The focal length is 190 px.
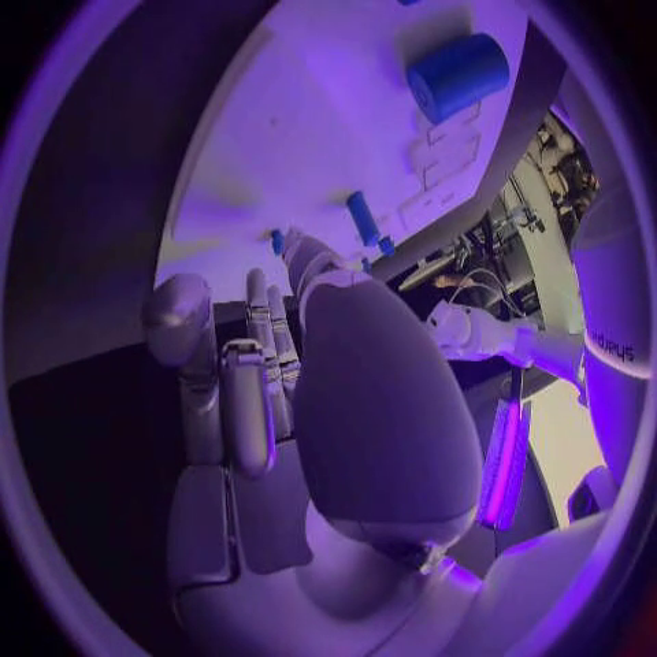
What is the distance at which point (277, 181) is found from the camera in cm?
10.6

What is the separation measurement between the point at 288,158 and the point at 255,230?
0.193 feet

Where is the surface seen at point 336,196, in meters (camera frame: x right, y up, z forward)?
(0.011, 0.095, 0.149)

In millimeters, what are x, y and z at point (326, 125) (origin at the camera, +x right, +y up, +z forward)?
(2, 98, 85)

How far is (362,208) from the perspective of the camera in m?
0.140

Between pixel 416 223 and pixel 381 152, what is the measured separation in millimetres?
210

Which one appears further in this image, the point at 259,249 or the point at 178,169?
the point at 259,249

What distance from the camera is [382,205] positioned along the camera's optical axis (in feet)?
0.642

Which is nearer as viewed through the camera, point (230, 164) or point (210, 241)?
point (230, 164)

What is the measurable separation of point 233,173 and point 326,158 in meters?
0.064

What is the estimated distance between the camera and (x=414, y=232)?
32.8 centimetres

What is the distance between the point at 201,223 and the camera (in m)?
0.100

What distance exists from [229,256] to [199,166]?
0.085 metres

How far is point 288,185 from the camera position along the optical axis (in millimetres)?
114

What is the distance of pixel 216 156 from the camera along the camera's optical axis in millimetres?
70

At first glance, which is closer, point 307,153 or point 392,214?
point 307,153

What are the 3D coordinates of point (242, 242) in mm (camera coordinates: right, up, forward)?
(-69, 59, 143)

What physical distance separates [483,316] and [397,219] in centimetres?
36.1

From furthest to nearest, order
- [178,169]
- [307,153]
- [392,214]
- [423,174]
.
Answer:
[392,214]
[423,174]
[307,153]
[178,169]

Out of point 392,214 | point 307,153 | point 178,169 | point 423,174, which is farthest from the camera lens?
point 392,214

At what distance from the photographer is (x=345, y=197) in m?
0.156

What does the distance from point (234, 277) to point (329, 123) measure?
0.495 feet

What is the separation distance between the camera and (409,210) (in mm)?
222
